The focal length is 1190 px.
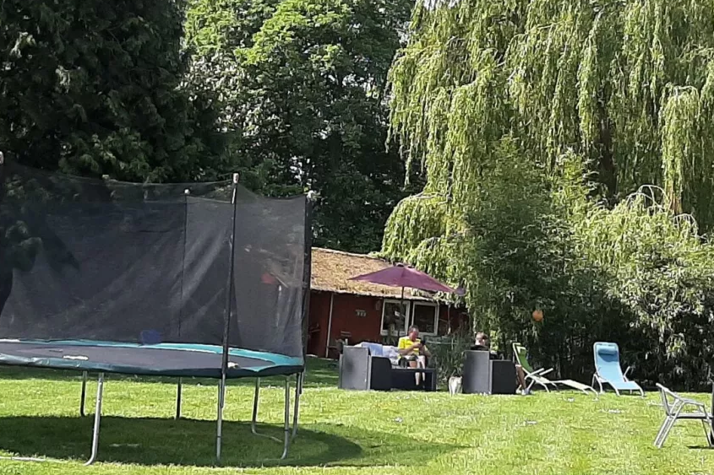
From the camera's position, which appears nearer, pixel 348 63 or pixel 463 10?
pixel 463 10

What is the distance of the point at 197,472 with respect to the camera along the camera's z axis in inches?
365

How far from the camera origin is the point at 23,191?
31.5ft

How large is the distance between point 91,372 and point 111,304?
0.64m

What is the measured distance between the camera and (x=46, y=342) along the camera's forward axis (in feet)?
33.5

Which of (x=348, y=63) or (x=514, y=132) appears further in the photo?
(x=348, y=63)

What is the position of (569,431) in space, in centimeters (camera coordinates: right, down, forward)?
(240, 219, 1349)

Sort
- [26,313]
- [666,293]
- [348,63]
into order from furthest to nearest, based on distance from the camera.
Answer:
[348,63] → [666,293] → [26,313]

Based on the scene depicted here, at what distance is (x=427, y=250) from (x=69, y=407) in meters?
11.3

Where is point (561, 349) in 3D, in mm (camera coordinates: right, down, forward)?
(3836, 2105, 22438)

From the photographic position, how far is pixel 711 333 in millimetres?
21794

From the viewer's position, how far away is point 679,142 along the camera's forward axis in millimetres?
22958

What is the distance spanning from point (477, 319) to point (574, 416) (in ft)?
21.9

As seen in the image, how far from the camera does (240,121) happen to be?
40535mm

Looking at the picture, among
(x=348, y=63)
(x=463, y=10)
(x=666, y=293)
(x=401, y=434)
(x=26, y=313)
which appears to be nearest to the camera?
(x=26, y=313)

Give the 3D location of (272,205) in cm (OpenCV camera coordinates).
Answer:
(-73, -28, 1028)

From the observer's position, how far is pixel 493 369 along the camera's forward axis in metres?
19.5

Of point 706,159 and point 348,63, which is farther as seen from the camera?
point 348,63

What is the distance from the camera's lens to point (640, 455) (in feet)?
37.4

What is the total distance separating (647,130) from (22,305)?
16.8 m

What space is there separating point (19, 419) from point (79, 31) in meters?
12.8

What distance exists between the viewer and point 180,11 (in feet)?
84.6

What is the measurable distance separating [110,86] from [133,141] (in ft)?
4.78
